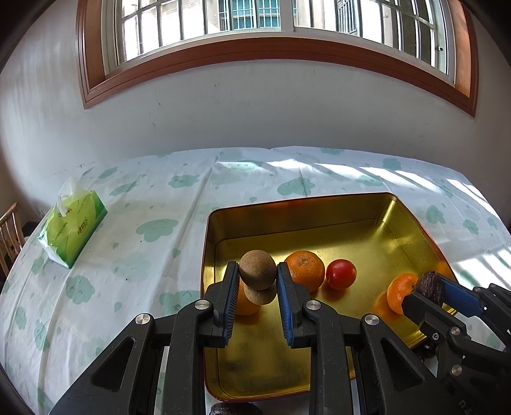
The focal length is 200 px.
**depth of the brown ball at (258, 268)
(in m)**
0.109

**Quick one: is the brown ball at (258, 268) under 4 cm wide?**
yes

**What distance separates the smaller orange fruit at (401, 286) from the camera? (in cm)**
13.9

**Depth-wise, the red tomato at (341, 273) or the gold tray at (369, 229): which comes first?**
red tomato

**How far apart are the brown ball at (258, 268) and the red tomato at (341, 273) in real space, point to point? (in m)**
0.100

